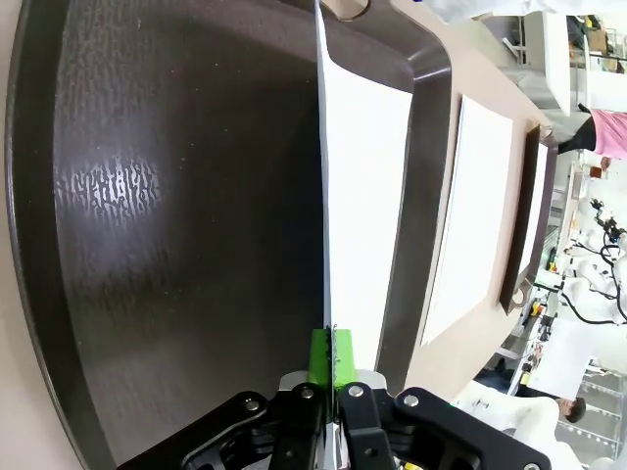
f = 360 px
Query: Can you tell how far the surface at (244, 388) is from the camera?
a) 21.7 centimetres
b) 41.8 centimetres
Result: a) 21.7 centimetres
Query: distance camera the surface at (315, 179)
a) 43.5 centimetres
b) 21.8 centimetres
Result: b) 21.8 centimetres
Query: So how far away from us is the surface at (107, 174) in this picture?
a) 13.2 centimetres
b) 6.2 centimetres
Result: a) 13.2 centimetres
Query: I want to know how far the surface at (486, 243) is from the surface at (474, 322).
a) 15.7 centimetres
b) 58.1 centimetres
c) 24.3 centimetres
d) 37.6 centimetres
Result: a) 15.7 centimetres
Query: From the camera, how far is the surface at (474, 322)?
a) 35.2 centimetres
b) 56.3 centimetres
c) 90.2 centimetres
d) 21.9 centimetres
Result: b) 56.3 centimetres
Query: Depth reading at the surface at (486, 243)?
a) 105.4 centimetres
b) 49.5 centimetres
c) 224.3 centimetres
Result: b) 49.5 centimetres
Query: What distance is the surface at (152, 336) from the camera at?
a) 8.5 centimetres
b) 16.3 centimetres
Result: b) 16.3 centimetres
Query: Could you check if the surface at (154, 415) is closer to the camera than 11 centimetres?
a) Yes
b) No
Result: b) No
